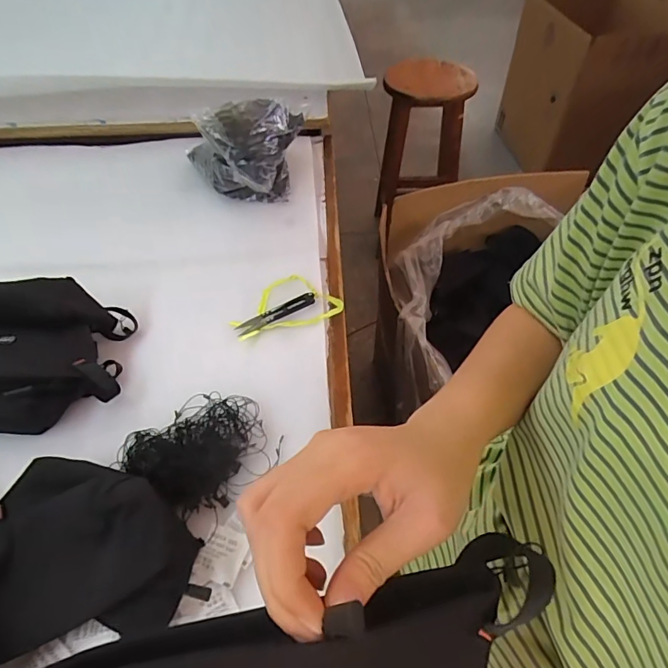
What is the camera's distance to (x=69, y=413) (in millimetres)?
478

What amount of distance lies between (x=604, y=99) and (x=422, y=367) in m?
1.629

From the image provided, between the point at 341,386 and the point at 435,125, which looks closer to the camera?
the point at 341,386

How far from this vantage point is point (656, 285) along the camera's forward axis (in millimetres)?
220

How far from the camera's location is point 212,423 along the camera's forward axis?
0.445m

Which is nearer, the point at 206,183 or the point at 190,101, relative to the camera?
the point at 206,183

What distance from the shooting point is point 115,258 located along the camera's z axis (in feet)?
2.122

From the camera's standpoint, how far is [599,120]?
1.782 m

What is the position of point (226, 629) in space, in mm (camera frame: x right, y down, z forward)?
(-43, 118, 183)

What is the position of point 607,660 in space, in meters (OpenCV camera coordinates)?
(0.143, 0.171, 0.241)

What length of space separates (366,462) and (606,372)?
142mm

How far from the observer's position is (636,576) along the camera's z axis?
229mm

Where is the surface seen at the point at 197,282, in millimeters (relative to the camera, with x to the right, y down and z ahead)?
(-183, -69, 617)

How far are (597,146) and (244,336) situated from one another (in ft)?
6.169

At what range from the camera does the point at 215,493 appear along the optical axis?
420mm

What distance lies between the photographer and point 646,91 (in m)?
1.726

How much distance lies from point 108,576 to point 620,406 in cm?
35.3

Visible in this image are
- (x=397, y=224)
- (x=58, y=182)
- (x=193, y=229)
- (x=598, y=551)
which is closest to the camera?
(x=598, y=551)

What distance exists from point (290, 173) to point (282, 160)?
0.023m

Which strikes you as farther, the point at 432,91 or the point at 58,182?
the point at 432,91

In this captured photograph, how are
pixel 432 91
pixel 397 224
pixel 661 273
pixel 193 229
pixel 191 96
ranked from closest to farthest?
pixel 661 273 < pixel 193 229 < pixel 191 96 < pixel 397 224 < pixel 432 91

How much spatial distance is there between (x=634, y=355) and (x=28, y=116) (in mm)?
999

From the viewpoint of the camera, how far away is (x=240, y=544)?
392 millimetres
